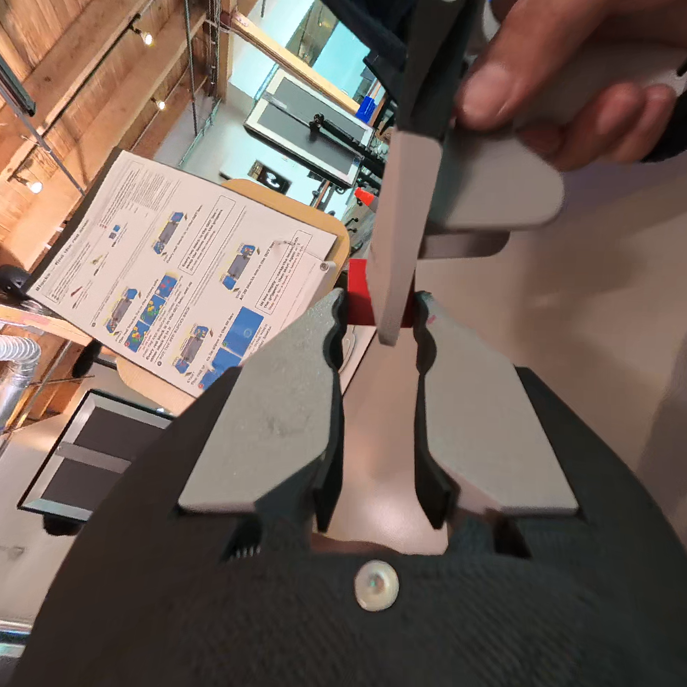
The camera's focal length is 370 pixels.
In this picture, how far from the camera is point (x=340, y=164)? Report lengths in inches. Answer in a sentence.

The distance between the lens and point (x=340, y=164) is 40.1 in.

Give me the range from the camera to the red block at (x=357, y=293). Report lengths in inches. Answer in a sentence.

The distance from the camera to the red block at (x=357, y=293) is 5.5 in.

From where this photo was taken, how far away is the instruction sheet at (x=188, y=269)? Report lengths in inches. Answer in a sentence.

The instruction sheet at (x=188, y=269) has a depth from the camera of 22.0 in.

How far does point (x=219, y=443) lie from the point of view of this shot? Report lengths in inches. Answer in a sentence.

Measured from the camera, point (x=219, y=443) is 3.1 in away.

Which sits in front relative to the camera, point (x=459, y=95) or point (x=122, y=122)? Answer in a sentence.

Checking point (x=459, y=95) against point (x=122, y=122), the one with less depth is point (x=459, y=95).

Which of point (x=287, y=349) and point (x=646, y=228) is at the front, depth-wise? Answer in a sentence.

Comparing point (x=287, y=349) with point (x=646, y=228), the nearer to the camera is point (x=287, y=349).

